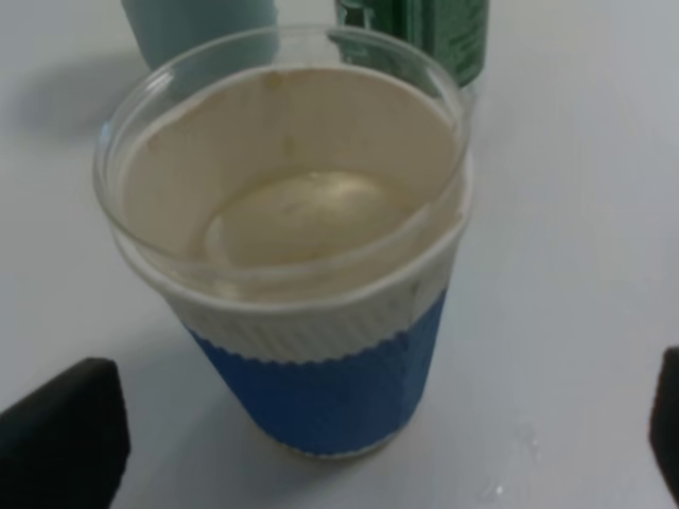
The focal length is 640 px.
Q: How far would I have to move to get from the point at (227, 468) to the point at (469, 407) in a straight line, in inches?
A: 2.7 in.
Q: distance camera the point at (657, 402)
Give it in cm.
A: 12.2 cm.
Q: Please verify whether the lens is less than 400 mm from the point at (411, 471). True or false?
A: True.
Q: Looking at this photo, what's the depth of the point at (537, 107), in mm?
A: 271 mm.
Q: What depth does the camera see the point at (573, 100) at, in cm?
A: 27.3 cm.
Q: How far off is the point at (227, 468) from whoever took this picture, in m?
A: 0.177 m.
